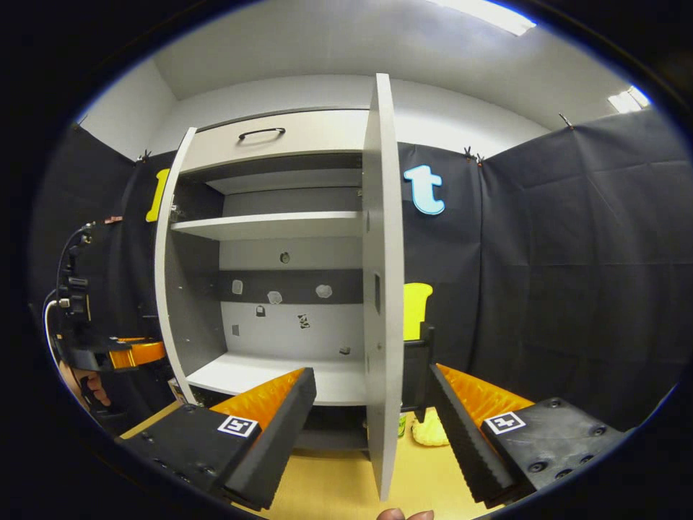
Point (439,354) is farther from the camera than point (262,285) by 10.2 inches.
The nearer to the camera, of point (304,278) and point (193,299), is point (193,299).
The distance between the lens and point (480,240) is 40.4 inches.
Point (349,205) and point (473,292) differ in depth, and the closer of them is point (349,205).
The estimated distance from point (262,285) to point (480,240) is 40.2 inches.
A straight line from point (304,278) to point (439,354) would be 31.2 inches long.
